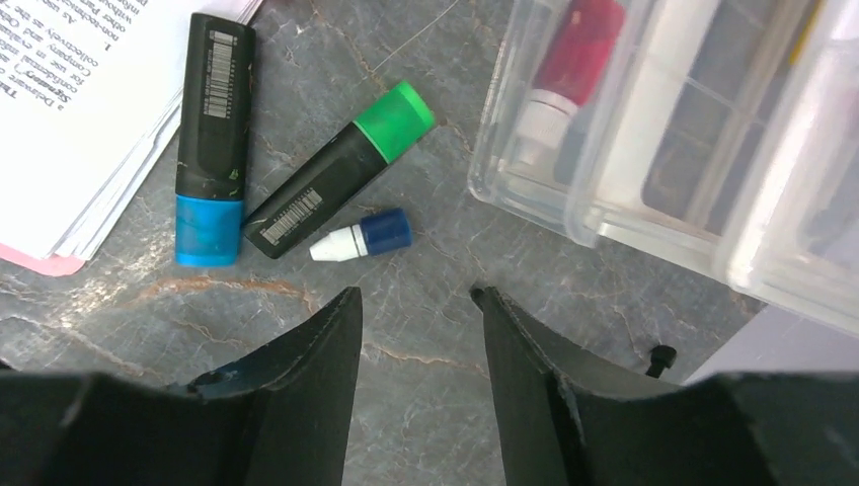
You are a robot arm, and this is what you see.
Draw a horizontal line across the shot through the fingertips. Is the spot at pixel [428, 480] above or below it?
Below.
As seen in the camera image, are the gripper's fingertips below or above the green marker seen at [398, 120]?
Below.
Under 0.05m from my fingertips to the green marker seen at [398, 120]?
No.
